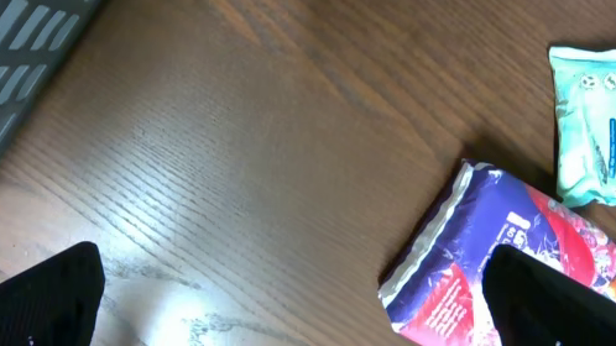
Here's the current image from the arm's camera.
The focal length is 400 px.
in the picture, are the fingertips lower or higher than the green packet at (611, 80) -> lower
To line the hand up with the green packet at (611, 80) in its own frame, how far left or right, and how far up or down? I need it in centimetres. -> right 24; down 3
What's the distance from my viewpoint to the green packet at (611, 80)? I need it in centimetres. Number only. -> 29
